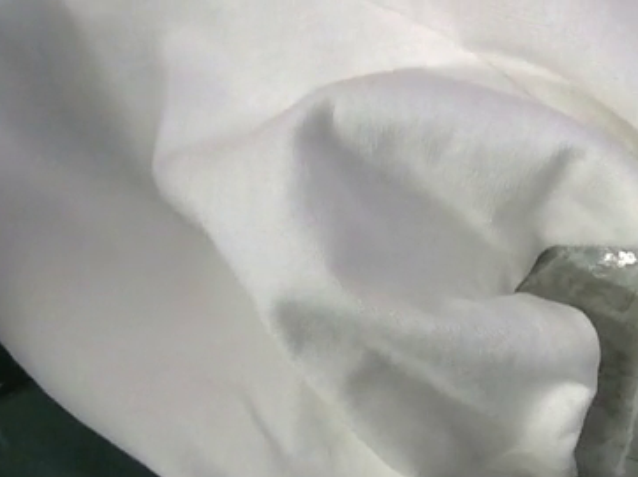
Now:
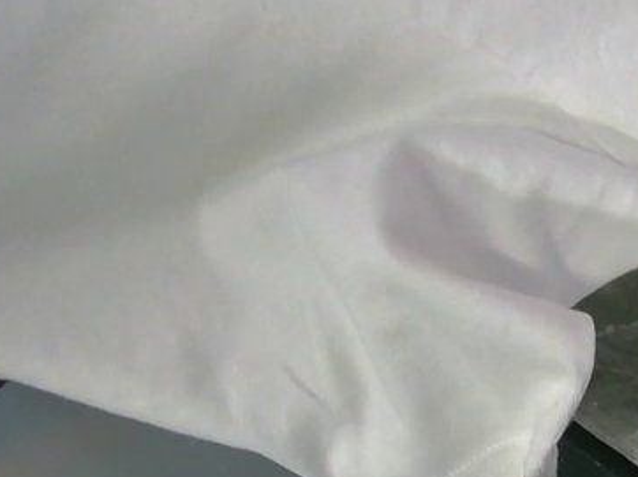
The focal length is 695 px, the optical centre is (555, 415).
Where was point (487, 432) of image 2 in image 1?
out of view
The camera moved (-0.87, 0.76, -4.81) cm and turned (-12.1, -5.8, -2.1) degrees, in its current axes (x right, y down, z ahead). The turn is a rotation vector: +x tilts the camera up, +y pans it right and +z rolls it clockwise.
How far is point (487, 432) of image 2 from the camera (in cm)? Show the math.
In image 1: out of view, so can't triangulate
Estimated depth ≈ 17.6 cm
